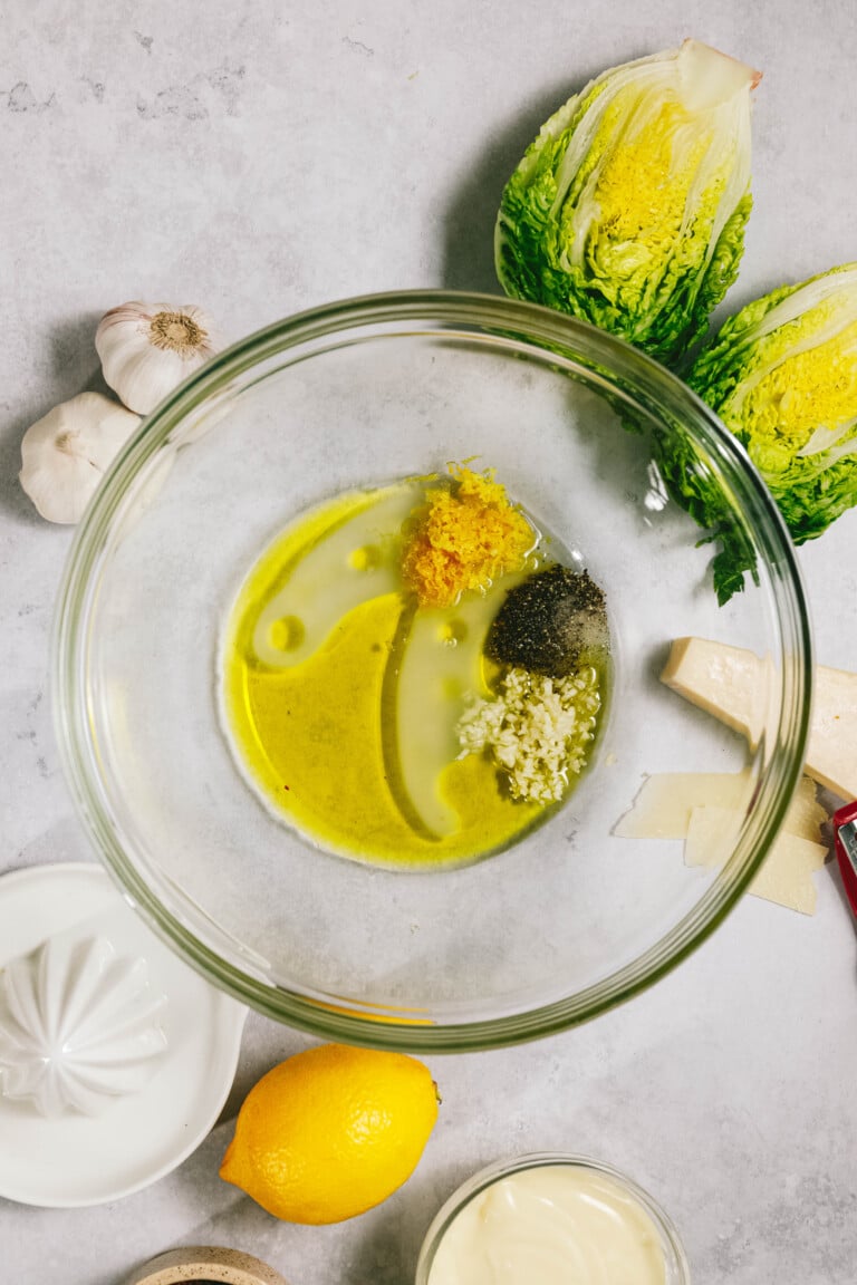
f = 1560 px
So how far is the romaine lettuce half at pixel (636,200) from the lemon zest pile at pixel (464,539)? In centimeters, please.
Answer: 13.5 centimeters
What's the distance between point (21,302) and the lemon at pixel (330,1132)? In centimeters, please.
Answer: 32.2 centimeters
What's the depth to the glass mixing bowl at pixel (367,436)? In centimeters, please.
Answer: 57.8 centimeters
